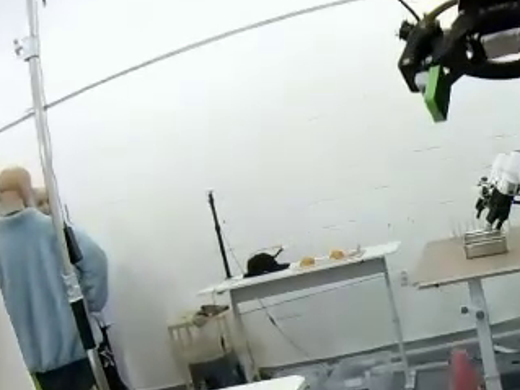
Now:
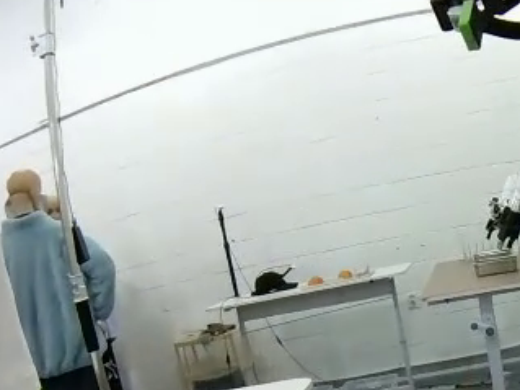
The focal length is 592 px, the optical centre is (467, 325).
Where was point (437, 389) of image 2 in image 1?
[430, 365]
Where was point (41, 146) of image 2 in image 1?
[28, 135]
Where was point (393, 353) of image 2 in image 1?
[386, 330]
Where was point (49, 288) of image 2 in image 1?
[43, 284]
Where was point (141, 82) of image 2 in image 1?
[128, 67]
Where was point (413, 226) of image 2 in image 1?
[403, 203]
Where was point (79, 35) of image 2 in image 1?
[64, 21]
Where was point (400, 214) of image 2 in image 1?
[390, 192]
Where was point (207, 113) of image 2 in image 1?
[195, 95]
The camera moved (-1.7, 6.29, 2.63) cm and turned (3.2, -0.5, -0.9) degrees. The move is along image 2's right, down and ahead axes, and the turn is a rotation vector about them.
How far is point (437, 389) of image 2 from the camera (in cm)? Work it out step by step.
In image 1: (430, 365)
Lens distortion: small
With the camera's turn undone = (430, 365) rotated by (-3.2, 0.5, 0.9) degrees = (434, 398)
Shift in y = 398 - 389 = 9 px, too small to triangulate
Depth ≈ 421.7 cm
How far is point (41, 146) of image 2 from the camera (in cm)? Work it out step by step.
In image 1: (28, 135)
Lens distortion: too large to triangulate
Depth ≈ 389.4 cm
